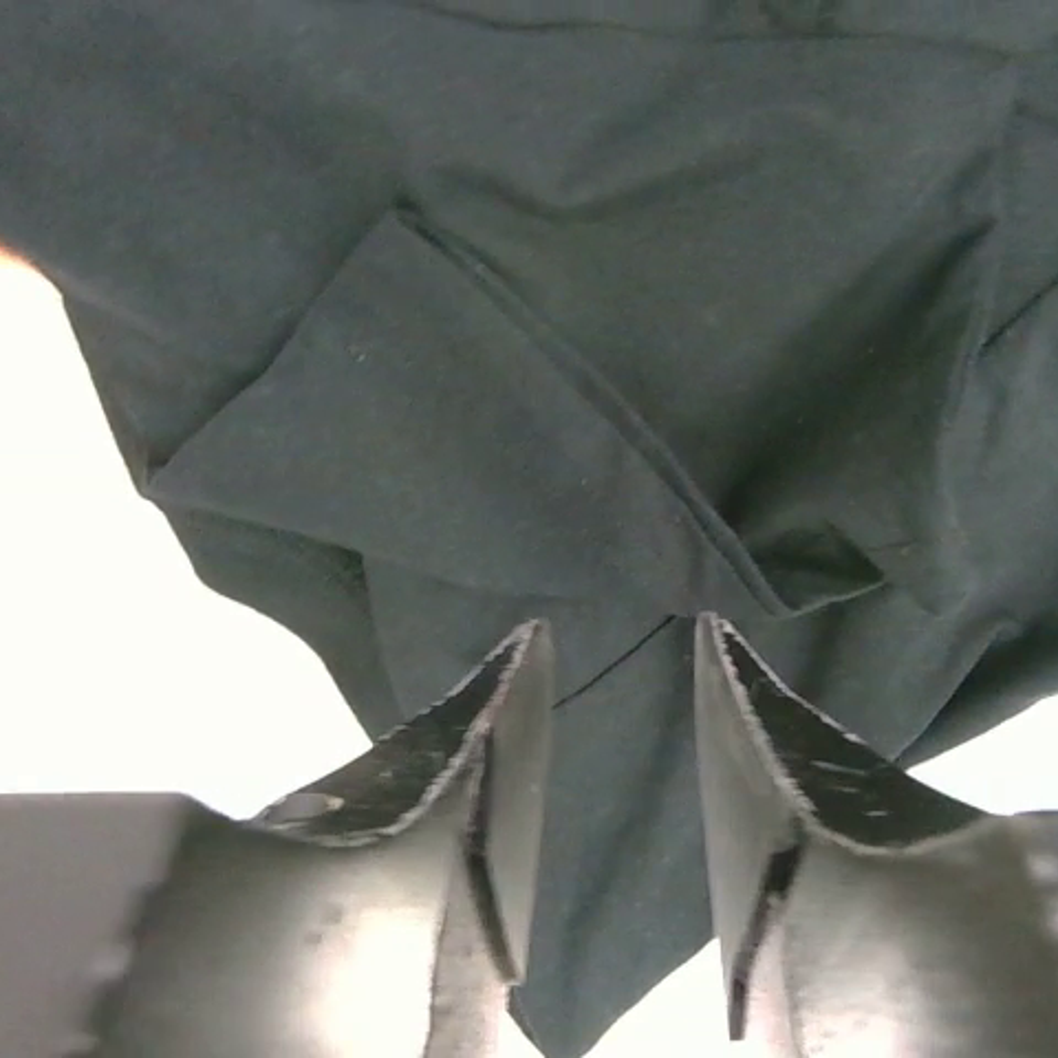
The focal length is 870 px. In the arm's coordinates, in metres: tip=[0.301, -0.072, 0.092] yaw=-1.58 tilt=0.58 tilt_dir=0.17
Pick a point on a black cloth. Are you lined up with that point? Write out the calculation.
Black cloth: at (878, 331)
Going straight down, the gripper lands at: (648, 545)
Error right in the image ≈ 0.050 m
Error up in the image ≈ 0.047 m
Image right, in the arm's axes = (cos(yaw), sin(yaw)) = (cos(-1.58), sin(-1.58)) = (-0.009, -1.000)
Image up, in the arm's axes = (-sin(yaw), cos(yaw)) = (1.000, -0.009)
Move = error right · image right + error up · image up = 0.050 · (-0.009, -1.000) + 0.047 · (1.000, -0.009) = (0.047, -0.050) m
Target = tip + move = (0.301, -0.072) + (0.047, -0.050) = (0.348, -0.122) m
Distance to move = √(0.047² + (-0.050)²) = 0.069 m
Lined up (within 0.02 m)? 0.069 ≥ 0.02, so no
